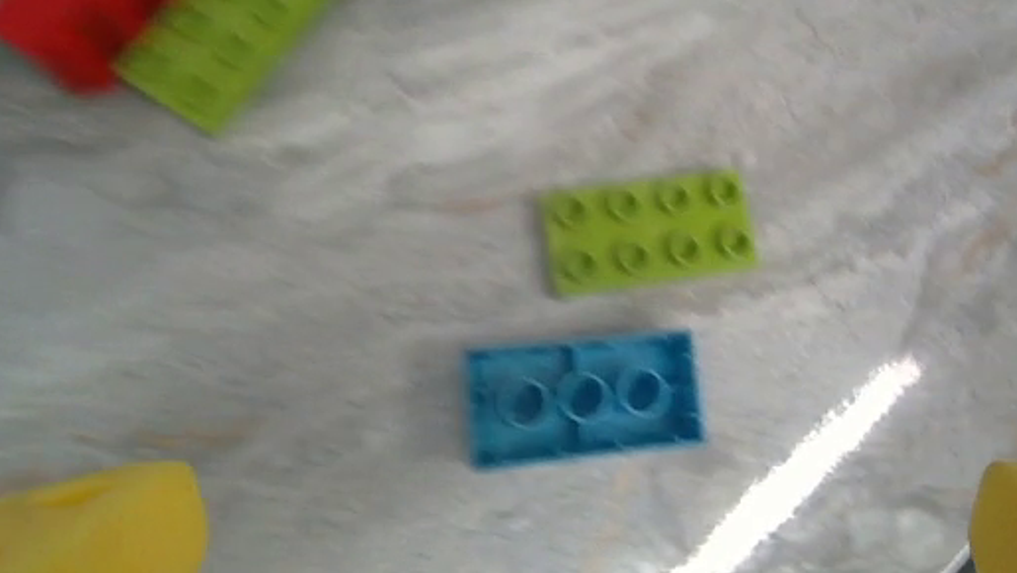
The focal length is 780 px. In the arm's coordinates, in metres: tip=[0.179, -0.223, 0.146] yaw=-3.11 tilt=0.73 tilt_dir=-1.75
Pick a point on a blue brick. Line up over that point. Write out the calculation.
Blue brick: at (581, 400)
Where the gripper would land: (505, 460)
Gap right in the picture ≈ 0.020 m
Gap up in the picture ≈ 0.015 m
Picture right, in the arm's axes = (cos(yaw), sin(yaw)) = (cos(-3.11), sin(-3.11)) = (-1.000, -0.032)
Picture up, in the arm's axes = (-sin(yaw), cos(yaw)) = (0.032, -1.000)
Move = gap right × picture right + gap up × picture up = 0.020 × (-1.000, -0.032) + 0.015 × (0.032, -1.000) = (-0.020, -0.016) m
Goal = tip + move = (0.179, -0.223) + (-0.020, -0.016) = (0.159, -0.239) m
Distance to move = √((-0.020)² + (-0.016)²) = 0.026 m
Lined up before the move (within 0.02 m)? 0.026 ≥ 0.02, so no
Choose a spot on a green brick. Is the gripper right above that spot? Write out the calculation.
Green brick: at (646, 230)
Where the gripper would land: (505, 460)
Gap right in the picture ≈ 0.042 m
Gap up in the picture ≈ 0.066 m
Picture right, in the arm's axes = (cos(yaw), sin(yaw)) = (cos(-3.11), sin(-3.11)) = (-1.000, -0.032)
Picture up, in the arm's axes = (-sin(yaw), cos(yaw)) = (0.032, -1.000)
Move = gap right × picture right + gap up × picture up = 0.042 × (-1.000, -0.032) + 0.066 × (0.032, -1.000) = (-0.040, -0.067) m
Goal = tip + move = (0.179, -0.223) + (-0.040, -0.067) = (0.139, -0.290) m
Distance to move = √((-0.040)² + (-0.067)²) = 0.078 m
Lined up (within 0.02 m)? 0.078 ≥ 0.02, so no
